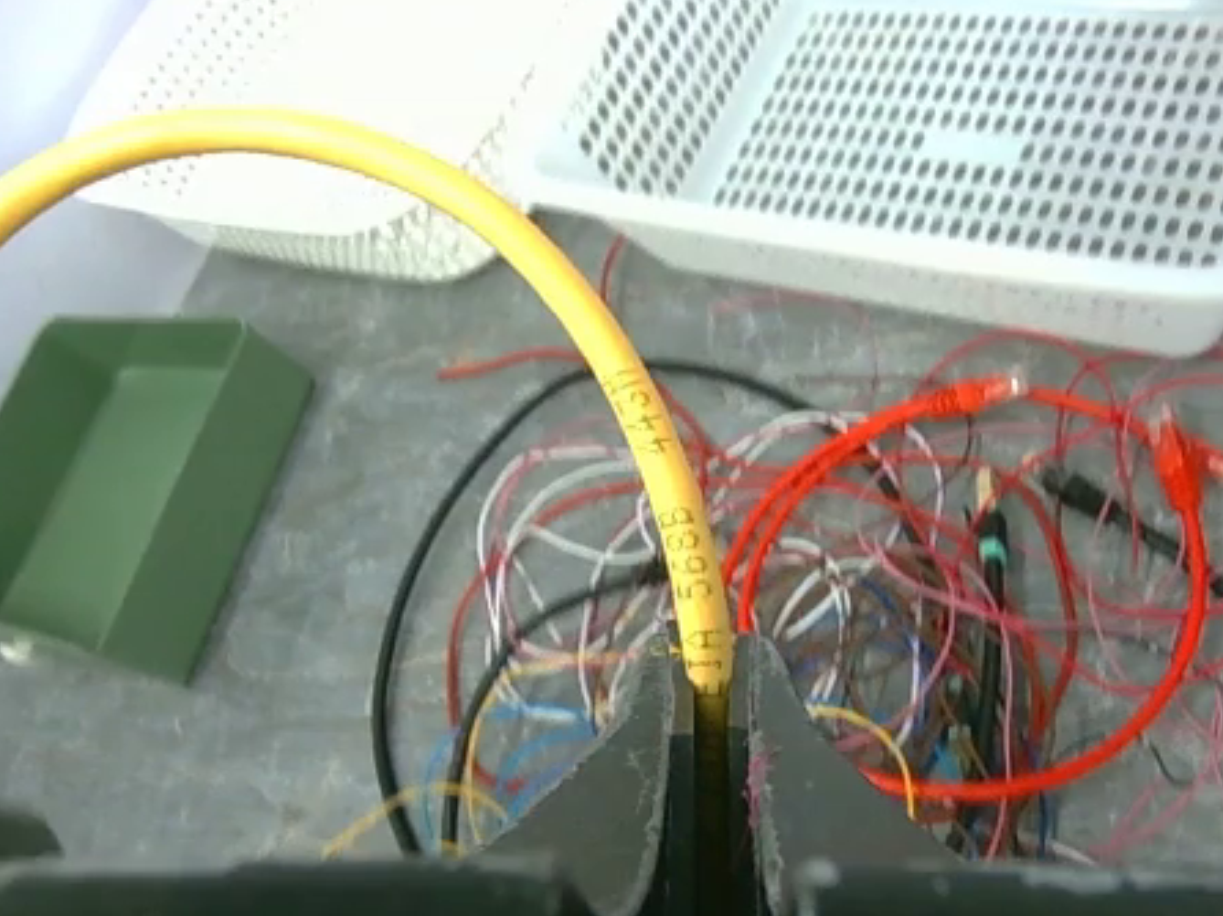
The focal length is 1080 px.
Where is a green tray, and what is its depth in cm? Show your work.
Location: (94, 525)
Endpoints: (43, 638), (176, 322)
Apparent size = sqrt((176 - 43)^2 + (638 - 322)^2) = 343 px
Physical size ≈ 20.2 cm
Depth = focal length * physical size / apparent size = 1080 * 20.2 / 343 = 63.6 cm
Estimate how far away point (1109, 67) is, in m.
0.51
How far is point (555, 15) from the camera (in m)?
0.56
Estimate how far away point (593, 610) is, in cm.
49.2
